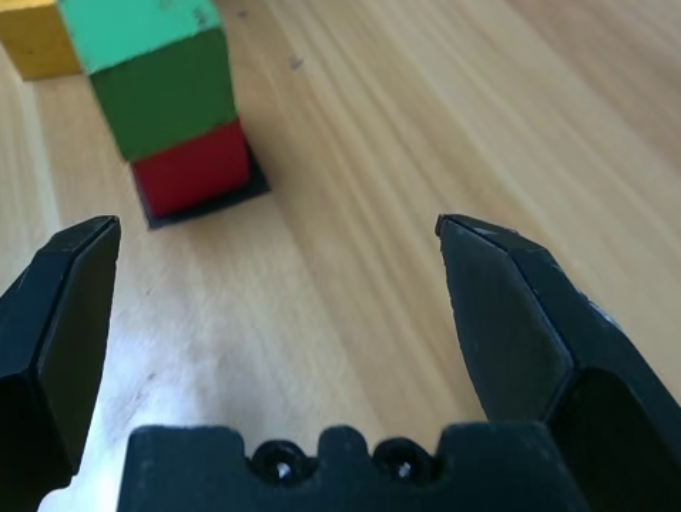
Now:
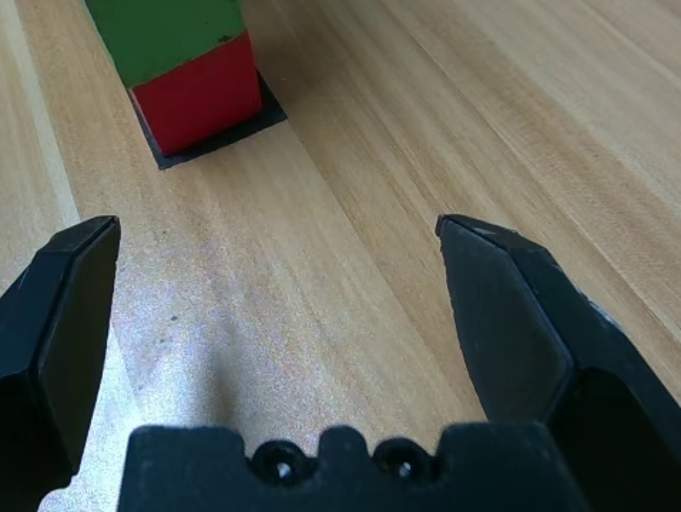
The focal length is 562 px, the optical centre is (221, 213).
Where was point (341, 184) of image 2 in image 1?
[315, 260]
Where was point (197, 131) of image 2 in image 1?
[186, 198]
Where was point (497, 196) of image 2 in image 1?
hidden
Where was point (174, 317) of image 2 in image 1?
[151, 376]
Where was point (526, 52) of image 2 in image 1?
[494, 148]
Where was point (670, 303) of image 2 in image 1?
hidden
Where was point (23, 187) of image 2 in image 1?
[19, 235]
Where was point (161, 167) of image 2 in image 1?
[150, 228]
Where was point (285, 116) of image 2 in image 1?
[269, 189]
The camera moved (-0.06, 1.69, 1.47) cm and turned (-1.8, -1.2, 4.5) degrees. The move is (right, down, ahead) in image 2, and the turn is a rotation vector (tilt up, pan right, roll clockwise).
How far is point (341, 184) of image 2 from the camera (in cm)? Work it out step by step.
In image 1: (315, 260)
Lens distortion: small
Without the rotation = (315, 260) rotated by (1.8, 1.2, -4.5) degrees = (330, 234)
Shift in y = 234 - 184 = 50 px
Pixels from centre = 234 - 213 = 21 px
Depth = (focal length · move down - pixels from centre · move ahead) / shift = (562 · 1.69 - 21 · 1.47) / 50 = (949.78 - 30.87) / 50 = 918.91 / 50 = 18.4 cm
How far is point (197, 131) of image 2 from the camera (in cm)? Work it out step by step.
In image 1: (186, 198)
Lens distortion: small
Without the rotation = (186, 198) rotated by (1.8, 1.2, -4.5) degrees = (196, 183)
Shift in y = 183 - 131 = 52 px
Pixels from centre = 183 - 213 = -30 px
Depth = (focal length · move down - pixels from centre · move ahead) / shift = (562 · 1.69 - (-30) · 1.47) / 52 = (949.78 - (-44.1)) / 52 = 993.88 / 52 = 19.1 cm
